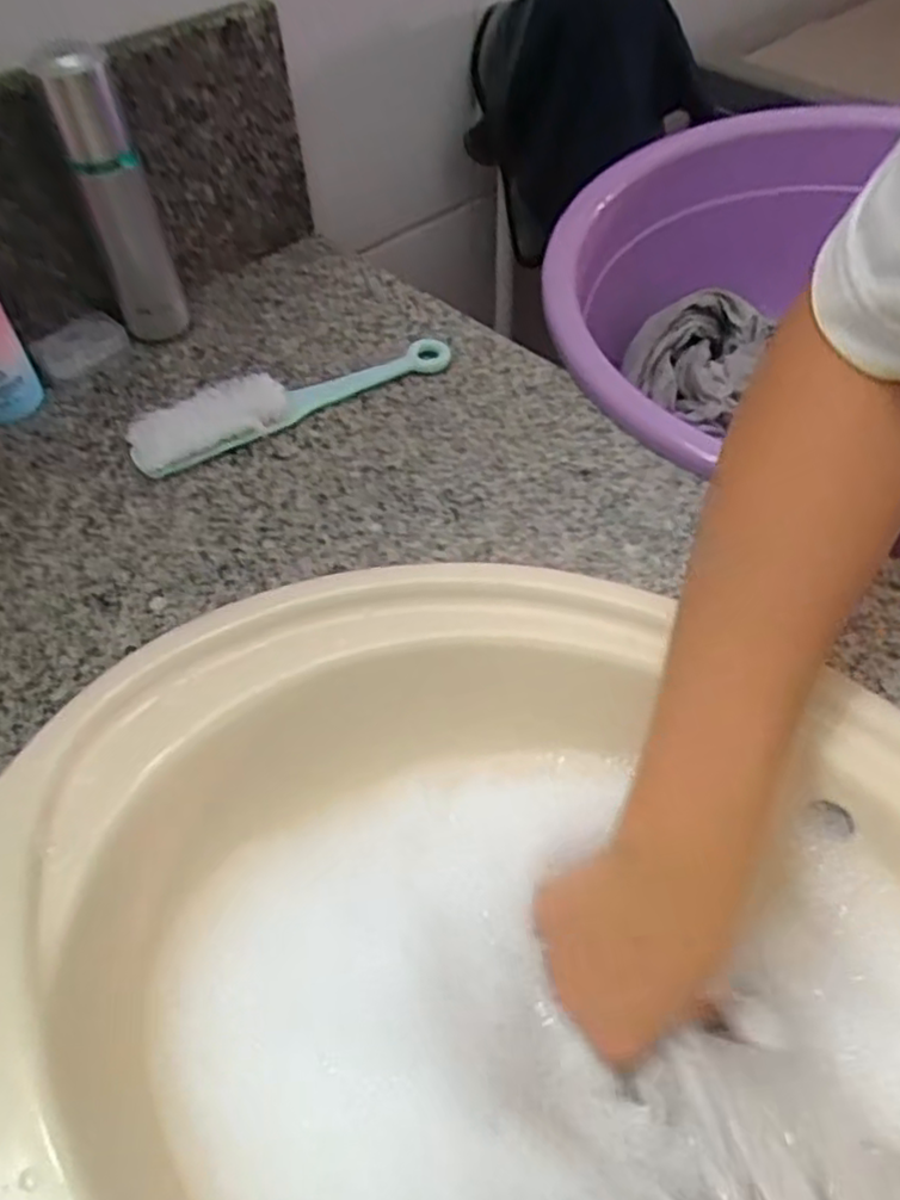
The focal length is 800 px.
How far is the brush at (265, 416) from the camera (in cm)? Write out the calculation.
Edge pixels: (131, 459), (439, 339)
Physical size parallel to the image plane ≈ 20.6 cm
Size in the image = √((439 − 131)² + (459 − 339)²) = 331 px
Distance = focal length × physical size ÷ size in the image = 800 × 20.6 ÷ 331 = 49.8 cm
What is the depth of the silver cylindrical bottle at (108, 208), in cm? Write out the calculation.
Edge pixels: (63, 43), (169, 341)
Physical size parallel to the image plane ≈ 19.4 cm
Size in the image = √((169 − 63)² + (341 − 43)²) = 316 px
Distance = focal length × physical size ÷ size in the image = 800 × 19.4 ÷ 316 = 49.1 cm
